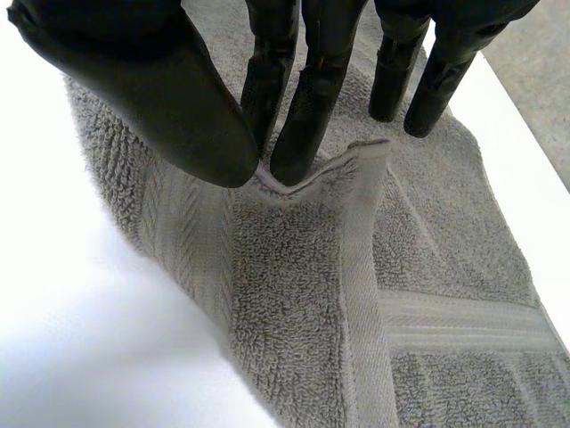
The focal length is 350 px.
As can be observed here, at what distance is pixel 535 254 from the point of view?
0.389 m

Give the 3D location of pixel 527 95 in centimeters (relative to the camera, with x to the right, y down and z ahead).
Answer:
(47.4, -22.2, 67.0)

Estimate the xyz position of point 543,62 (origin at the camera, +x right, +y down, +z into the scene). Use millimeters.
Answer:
(495, -280, 657)

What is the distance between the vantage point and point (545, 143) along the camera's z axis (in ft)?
2.061

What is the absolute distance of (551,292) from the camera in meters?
0.364

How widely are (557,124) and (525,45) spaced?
190 millimetres

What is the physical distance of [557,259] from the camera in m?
0.417

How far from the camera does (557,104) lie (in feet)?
2.046

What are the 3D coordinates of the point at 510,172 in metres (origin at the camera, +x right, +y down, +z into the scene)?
(0.316, -0.053, 0.481)

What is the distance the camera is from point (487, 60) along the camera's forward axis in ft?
2.468

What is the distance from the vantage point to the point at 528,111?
0.662 meters

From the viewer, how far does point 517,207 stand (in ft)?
1.416

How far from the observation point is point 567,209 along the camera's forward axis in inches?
21.03
